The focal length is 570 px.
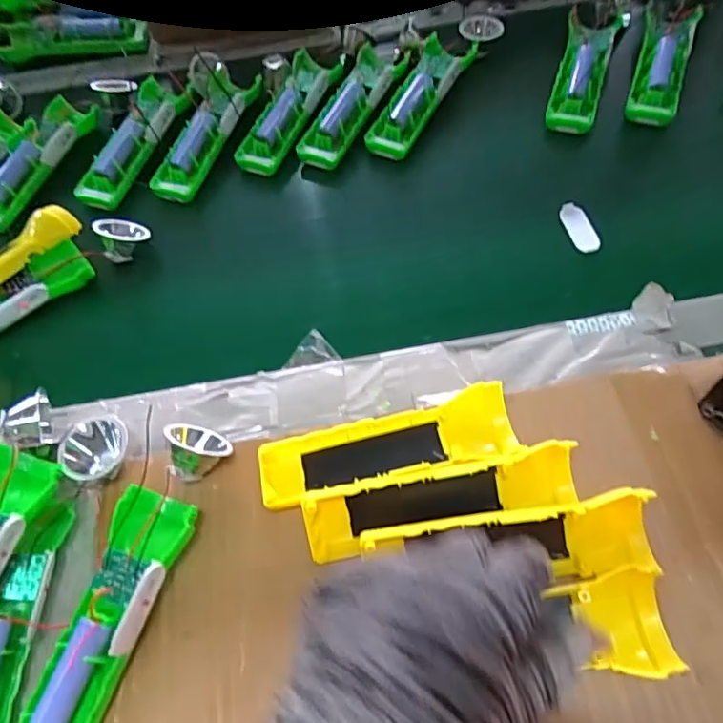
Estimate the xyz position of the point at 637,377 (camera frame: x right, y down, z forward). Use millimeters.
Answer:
(188, 11, 390)

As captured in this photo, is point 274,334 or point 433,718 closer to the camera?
point 433,718

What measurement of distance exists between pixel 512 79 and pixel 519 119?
54 millimetres

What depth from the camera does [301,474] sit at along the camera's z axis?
372mm

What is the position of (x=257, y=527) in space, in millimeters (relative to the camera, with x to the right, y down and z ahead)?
(-66, 106, 364)

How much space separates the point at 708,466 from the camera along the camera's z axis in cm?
35.8

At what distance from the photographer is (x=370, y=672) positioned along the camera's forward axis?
7.76 inches

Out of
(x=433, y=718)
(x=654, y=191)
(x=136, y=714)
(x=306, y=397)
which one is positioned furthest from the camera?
(x=654, y=191)

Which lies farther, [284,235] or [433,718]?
[284,235]

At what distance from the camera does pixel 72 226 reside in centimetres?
49.1

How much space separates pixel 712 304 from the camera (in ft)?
1.336

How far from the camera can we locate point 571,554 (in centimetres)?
32.9

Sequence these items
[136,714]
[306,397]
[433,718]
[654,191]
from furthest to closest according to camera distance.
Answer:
[654,191]
[306,397]
[136,714]
[433,718]

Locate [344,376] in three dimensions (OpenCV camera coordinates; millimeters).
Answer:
(-12, 11, 418)

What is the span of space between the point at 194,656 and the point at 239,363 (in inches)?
12.36

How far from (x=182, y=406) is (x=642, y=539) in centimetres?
31.1

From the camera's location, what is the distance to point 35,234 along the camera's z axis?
0.474m

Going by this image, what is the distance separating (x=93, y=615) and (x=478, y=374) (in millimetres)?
283

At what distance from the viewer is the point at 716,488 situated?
35.1cm

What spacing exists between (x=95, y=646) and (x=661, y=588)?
315 mm

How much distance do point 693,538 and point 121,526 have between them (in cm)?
33.8

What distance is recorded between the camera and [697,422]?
1.218 feet

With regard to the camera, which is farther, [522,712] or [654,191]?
[654,191]
